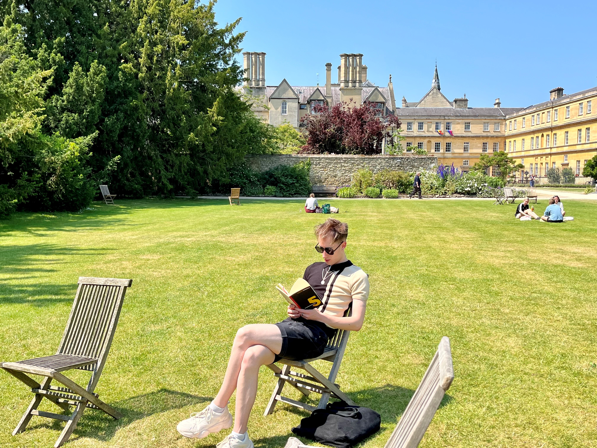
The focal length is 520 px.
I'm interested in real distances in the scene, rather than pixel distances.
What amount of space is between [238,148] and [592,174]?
112 feet

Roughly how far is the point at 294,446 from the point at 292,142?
52.8 metres

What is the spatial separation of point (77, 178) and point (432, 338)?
1796cm

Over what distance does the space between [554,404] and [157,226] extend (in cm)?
1365

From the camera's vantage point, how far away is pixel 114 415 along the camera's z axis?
392cm

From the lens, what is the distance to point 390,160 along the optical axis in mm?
35312

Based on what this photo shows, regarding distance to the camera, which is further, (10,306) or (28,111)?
(28,111)

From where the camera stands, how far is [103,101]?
90.5 feet

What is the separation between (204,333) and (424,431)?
13.5 feet

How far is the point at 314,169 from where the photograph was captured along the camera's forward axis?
35.7 metres

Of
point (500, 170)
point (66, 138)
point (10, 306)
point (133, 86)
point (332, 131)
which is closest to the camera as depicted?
point (10, 306)

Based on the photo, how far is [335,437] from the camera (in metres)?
3.62

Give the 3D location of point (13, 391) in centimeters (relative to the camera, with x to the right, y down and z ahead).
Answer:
(-243, 142, 442)

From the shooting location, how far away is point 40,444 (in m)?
3.58

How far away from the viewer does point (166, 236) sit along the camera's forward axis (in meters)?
13.8

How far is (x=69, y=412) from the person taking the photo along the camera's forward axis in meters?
4.10

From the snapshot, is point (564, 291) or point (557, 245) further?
point (557, 245)

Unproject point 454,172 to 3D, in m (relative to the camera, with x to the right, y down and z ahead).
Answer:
(10.58, -3.46, 35.03)

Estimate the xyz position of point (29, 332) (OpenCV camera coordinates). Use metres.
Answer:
(-3.00, 1.21, 5.77)

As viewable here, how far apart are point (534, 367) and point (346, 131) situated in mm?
34829

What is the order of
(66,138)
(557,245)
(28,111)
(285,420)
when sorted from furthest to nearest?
(66,138)
(28,111)
(557,245)
(285,420)

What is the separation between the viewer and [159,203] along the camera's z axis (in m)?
27.6

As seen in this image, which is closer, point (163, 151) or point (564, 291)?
point (564, 291)
